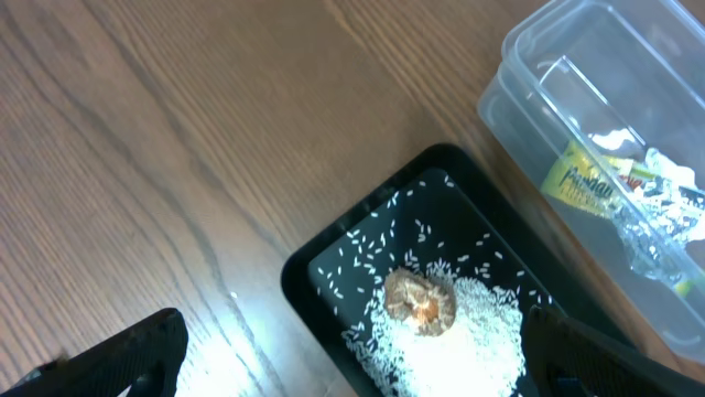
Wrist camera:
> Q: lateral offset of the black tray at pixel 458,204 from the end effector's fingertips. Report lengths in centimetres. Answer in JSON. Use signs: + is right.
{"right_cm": 9.6}
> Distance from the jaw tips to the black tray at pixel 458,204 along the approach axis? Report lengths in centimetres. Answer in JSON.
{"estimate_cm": 22.3}
